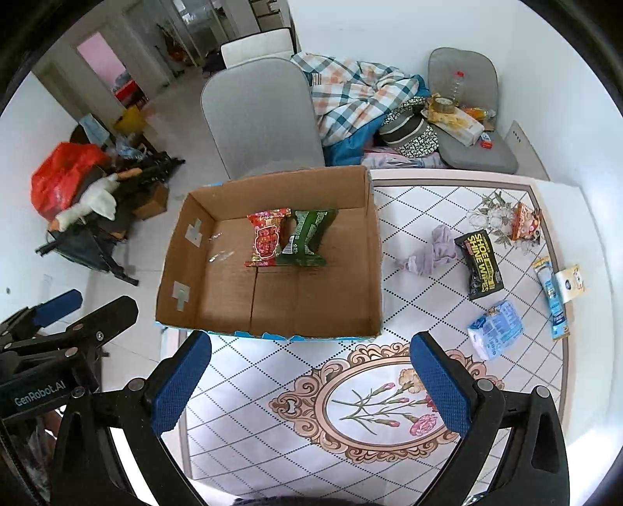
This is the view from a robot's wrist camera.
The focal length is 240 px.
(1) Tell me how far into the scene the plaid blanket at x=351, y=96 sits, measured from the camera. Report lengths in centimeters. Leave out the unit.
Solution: 75.5
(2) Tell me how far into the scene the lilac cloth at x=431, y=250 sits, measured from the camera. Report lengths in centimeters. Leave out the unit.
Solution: 33.6
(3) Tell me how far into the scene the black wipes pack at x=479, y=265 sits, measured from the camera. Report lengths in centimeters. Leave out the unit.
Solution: 32.9
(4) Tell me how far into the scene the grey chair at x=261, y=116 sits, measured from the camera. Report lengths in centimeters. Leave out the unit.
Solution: 68.4
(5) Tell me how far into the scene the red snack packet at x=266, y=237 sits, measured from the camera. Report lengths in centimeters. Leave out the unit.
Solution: 41.1
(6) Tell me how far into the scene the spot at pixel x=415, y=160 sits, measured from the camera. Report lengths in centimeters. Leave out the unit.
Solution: 87.2
